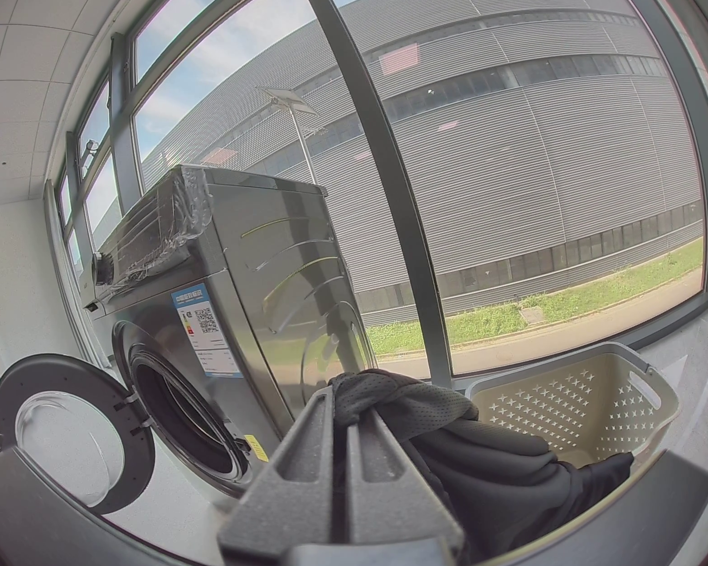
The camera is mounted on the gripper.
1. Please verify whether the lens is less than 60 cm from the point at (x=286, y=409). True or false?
true
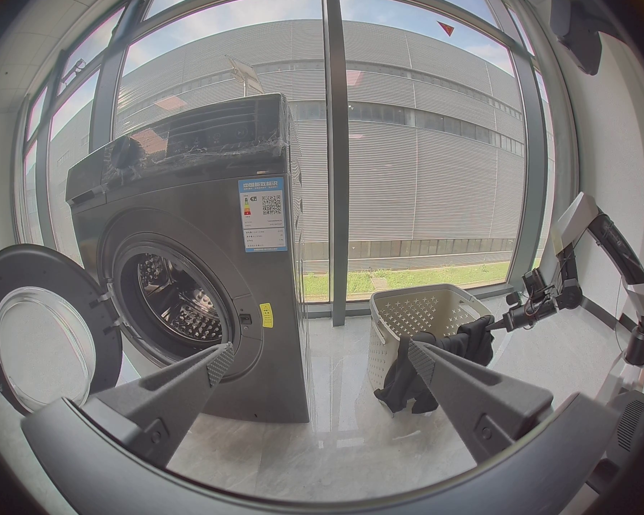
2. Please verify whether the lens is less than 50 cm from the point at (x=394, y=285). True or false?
false
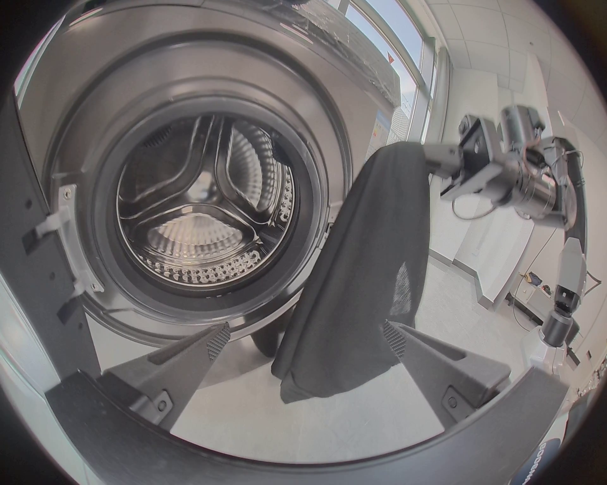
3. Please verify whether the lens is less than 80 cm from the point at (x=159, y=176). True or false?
true
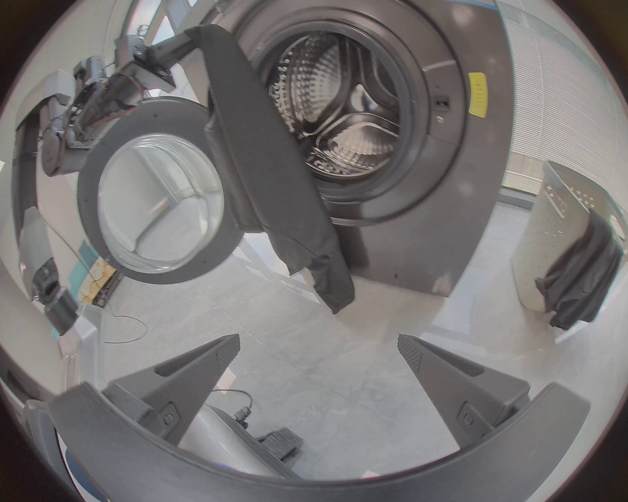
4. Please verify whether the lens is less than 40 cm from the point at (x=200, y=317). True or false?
false
